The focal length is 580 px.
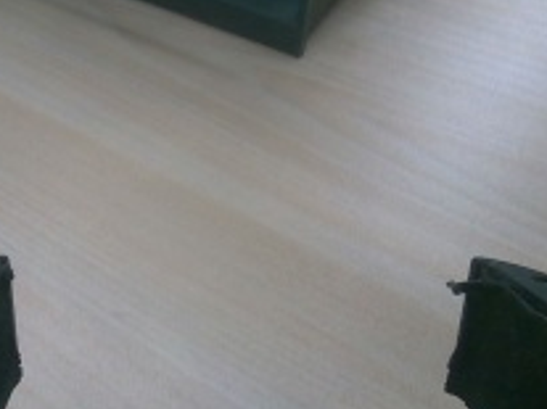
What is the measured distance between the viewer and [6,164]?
0.175 m

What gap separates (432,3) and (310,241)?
0.481 feet

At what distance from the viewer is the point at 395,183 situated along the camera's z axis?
7.30 inches

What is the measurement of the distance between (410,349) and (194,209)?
0.071 m

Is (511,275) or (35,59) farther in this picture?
(35,59)

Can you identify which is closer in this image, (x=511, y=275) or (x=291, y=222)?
(x=511, y=275)

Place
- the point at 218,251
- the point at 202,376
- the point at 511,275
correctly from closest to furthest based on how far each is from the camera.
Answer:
1. the point at 511,275
2. the point at 202,376
3. the point at 218,251

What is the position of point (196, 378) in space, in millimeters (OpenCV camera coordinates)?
(-18, 42, 134)

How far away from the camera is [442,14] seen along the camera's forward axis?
0.258 metres

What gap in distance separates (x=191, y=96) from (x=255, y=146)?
34mm

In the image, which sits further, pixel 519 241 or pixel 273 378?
pixel 519 241

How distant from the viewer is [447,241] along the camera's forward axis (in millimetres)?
171

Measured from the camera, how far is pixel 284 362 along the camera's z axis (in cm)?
14.0

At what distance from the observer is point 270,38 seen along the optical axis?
0.746 feet

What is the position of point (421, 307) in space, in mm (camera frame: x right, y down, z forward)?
(37, 27, 155)

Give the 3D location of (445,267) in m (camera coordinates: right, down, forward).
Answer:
(0.046, 0.018, 0.165)

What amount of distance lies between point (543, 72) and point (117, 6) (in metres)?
0.170

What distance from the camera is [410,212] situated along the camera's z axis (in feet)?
0.584

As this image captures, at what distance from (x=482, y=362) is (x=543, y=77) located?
168 mm

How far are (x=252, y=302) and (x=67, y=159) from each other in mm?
79

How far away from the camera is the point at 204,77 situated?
0.215 meters

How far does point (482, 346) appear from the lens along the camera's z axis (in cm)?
9.3

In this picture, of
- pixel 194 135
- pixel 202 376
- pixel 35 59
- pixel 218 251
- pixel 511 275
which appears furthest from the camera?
pixel 35 59
